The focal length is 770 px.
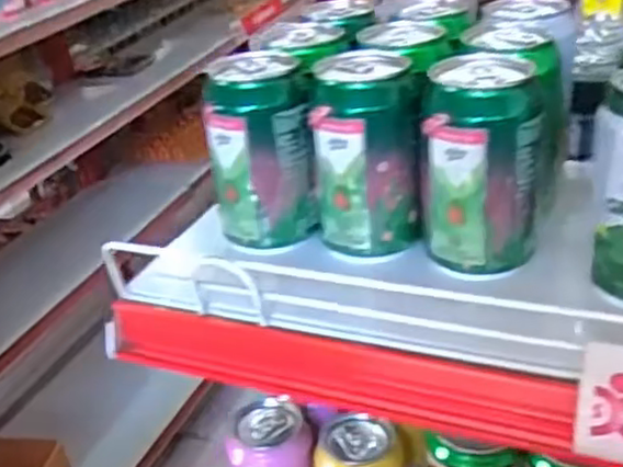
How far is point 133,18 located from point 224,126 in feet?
5.947

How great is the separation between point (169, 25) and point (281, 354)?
81.02 inches

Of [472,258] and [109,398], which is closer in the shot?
[472,258]

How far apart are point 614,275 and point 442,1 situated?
0.248 metres

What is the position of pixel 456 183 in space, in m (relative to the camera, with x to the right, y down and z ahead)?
(0.077, -0.027, 0.409)

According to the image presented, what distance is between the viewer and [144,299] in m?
0.454

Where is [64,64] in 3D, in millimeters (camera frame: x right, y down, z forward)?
(-602, -413, 1854)

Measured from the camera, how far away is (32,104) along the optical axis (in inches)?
65.93

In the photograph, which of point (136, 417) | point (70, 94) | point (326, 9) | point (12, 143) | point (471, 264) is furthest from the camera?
point (70, 94)

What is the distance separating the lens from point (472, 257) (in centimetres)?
42.6

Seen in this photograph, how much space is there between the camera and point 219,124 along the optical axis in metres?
0.450

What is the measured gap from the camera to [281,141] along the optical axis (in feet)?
1.481

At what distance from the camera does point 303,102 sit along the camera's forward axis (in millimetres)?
441

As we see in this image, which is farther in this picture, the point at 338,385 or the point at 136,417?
the point at 136,417

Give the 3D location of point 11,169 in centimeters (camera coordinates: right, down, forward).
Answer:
(-56.9, -12.2, 144.2)

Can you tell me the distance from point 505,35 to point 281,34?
147 millimetres

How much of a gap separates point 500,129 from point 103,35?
5.886ft

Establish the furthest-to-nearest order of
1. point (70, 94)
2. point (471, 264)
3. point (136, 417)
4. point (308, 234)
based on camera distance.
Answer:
point (70, 94) > point (136, 417) > point (308, 234) > point (471, 264)

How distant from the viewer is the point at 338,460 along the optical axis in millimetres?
543

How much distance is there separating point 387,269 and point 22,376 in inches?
57.94

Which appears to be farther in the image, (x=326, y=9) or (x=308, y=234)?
(x=326, y=9)

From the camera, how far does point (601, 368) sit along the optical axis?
342mm

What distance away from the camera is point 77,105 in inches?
75.70
